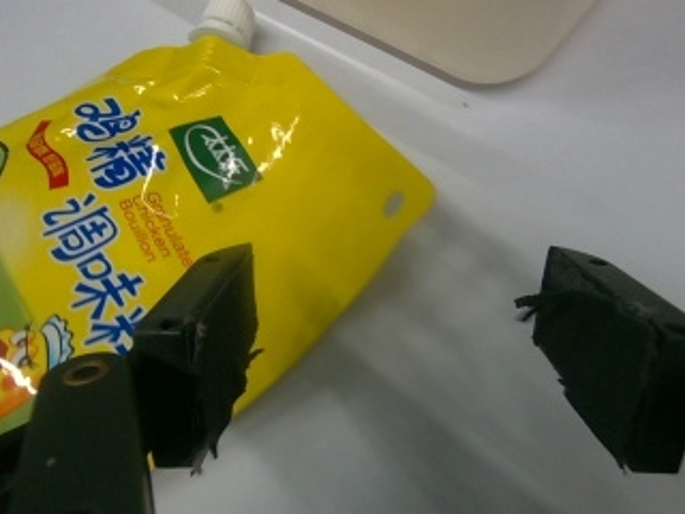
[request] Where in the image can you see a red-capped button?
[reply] No red-capped button visible.
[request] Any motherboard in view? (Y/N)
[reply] N.
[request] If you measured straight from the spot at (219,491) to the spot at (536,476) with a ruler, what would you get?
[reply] Approx. 8.4 centimetres.
